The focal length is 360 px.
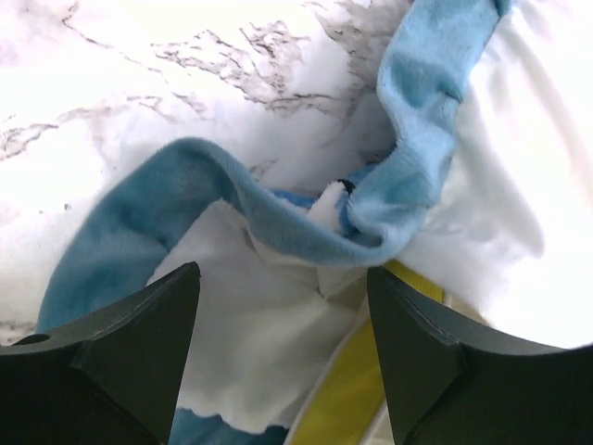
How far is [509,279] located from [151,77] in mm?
168

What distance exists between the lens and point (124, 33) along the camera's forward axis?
0.487 feet

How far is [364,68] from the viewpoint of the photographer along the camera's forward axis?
0.654 feet

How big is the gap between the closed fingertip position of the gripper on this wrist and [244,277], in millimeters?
32

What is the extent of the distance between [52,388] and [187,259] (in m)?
0.11

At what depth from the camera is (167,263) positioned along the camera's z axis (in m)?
0.16

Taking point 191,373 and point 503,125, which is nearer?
point 503,125

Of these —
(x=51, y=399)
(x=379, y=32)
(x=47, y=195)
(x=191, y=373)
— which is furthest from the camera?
(x=379, y=32)

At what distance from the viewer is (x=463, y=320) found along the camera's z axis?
0.09m

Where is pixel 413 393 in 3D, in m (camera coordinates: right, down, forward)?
(0.029, 0.042, 0.090)

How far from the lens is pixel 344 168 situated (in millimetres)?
203

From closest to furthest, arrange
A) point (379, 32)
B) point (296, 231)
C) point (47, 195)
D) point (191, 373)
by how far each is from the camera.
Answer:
point (296, 231)
point (47, 195)
point (191, 373)
point (379, 32)

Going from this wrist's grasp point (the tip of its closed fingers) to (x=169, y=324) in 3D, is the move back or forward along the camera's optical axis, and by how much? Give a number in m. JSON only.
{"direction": "back", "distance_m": 0.037}

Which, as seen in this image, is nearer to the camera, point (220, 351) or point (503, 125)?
point (503, 125)

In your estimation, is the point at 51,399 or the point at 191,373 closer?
the point at 51,399

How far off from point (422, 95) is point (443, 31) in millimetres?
31

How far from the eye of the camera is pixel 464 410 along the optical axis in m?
0.06

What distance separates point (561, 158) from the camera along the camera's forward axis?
0.14 metres

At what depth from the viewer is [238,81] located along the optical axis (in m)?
0.17

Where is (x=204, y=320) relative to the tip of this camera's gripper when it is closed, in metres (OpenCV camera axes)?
(-0.038, 0.025, 0.023)

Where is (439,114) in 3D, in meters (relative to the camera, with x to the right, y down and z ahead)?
(0.054, -0.043, 0.139)

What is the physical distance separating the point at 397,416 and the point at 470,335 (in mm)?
44

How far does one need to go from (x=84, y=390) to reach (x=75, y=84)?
0.412 ft

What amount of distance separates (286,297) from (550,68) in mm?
150

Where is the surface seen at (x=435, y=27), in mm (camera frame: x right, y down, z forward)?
(56, -82, 148)

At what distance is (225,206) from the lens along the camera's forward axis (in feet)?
0.55

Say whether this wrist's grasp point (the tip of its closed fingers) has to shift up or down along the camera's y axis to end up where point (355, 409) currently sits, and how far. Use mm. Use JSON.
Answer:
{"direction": "down", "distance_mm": 57}
